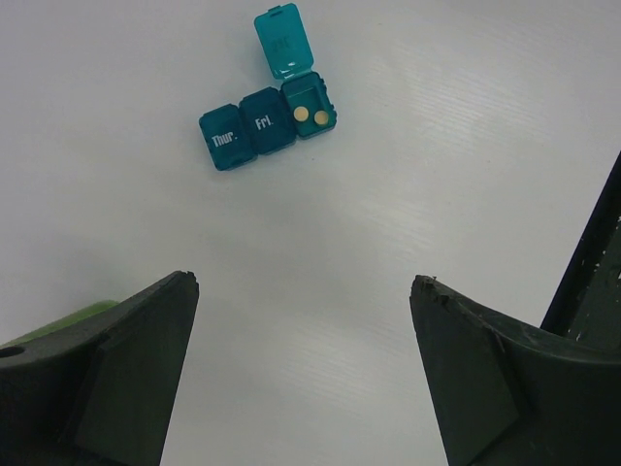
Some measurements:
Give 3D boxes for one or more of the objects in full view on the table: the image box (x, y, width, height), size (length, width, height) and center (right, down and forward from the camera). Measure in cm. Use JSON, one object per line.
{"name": "green object", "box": [254, 4, 60, 76], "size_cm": [3.7, 2.8, 3.7], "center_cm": [-1.5, -11.9, 24.9]}
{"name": "teal pill organizer", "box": [254, 4, 83, 135], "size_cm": [7.6, 2.9, 3.7], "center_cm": [-0.8, -10.1, 25.0]}

